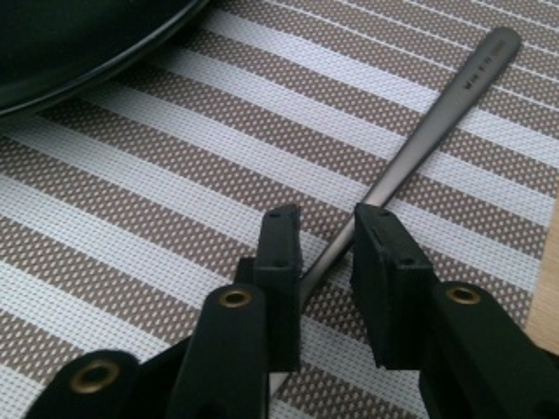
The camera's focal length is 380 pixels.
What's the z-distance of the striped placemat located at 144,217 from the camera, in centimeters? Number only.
11.7
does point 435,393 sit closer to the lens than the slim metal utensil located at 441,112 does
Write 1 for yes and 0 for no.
1
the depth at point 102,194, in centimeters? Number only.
12.0
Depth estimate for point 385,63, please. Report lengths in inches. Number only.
5.4
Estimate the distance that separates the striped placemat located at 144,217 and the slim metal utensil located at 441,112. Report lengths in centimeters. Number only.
10.2
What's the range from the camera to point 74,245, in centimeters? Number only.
11.4
